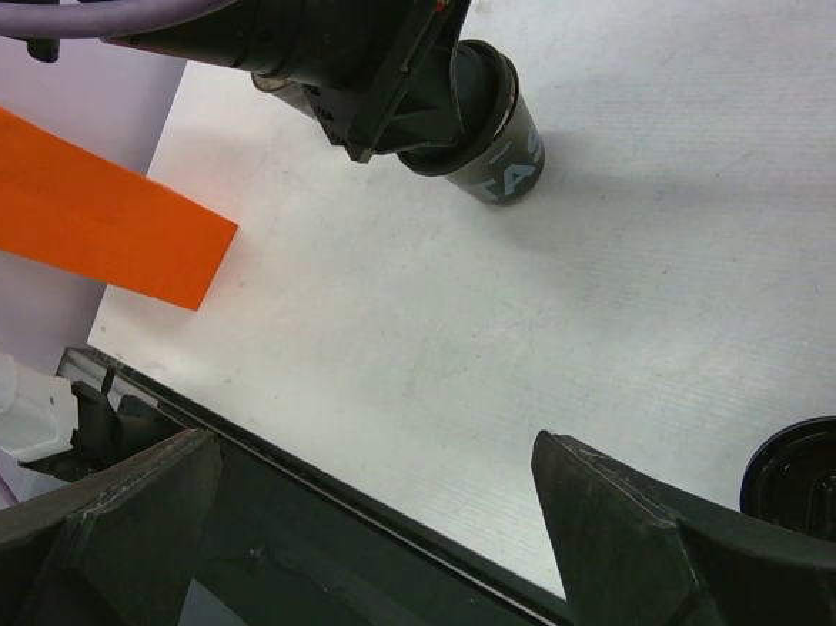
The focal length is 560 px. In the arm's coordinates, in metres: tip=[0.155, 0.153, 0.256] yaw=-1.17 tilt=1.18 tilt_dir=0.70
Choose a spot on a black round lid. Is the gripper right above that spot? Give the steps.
Black round lid: at (789, 478)
Spot straight below the gripper: (605, 444)
Offset right in the image ≈ 0.094 m
Offset up in the image ≈ -0.020 m
Image right, in the arm's axes = (cos(yaw), sin(yaw)) = (cos(-1.17), sin(-1.17)) = (0.390, -0.921)
Image up, in the arm's axes = (-sin(yaw), cos(yaw)) = (0.921, 0.390)
Move = offset right × image right + offset up × image up = 0.094 × (0.390, -0.921) + (-0.020) × (0.921, 0.390) = (0.018, -0.094) m
Target = tip + move = (0.155, 0.153) + (0.018, -0.094) = (0.173, 0.059) m
Distance to move = √(0.018² + (-0.094)²) = 0.096 m
Lined up (within 0.02 m)? 0.096 ≥ 0.02, so no
